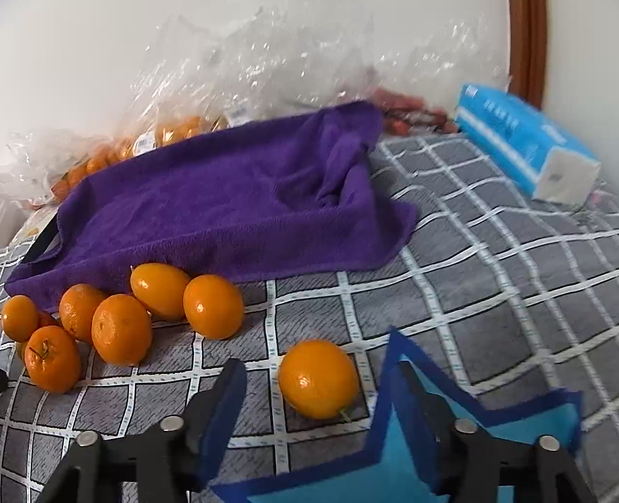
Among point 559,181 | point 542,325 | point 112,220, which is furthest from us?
point 112,220

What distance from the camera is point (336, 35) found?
11.08 inches

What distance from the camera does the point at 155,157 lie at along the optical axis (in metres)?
0.32

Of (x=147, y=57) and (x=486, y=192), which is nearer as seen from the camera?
(x=486, y=192)

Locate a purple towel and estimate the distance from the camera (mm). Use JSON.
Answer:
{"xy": [234, 201], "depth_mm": 246}

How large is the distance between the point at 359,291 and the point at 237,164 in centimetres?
20.9

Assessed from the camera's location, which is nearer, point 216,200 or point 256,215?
point 256,215

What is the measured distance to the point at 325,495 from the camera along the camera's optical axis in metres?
0.08

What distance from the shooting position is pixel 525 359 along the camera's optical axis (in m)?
0.11

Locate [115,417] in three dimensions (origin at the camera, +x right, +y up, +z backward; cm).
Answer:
(-10.5, -8.4, -11.7)

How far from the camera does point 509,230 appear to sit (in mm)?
173

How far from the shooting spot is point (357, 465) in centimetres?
9.3

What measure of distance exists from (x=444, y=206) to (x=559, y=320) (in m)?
0.11

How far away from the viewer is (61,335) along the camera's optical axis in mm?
132

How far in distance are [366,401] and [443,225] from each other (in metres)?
0.12

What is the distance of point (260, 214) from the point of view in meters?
0.22

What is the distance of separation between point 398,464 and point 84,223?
14.70 inches

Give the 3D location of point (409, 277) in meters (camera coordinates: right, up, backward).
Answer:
(0.056, -0.014, -0.163)
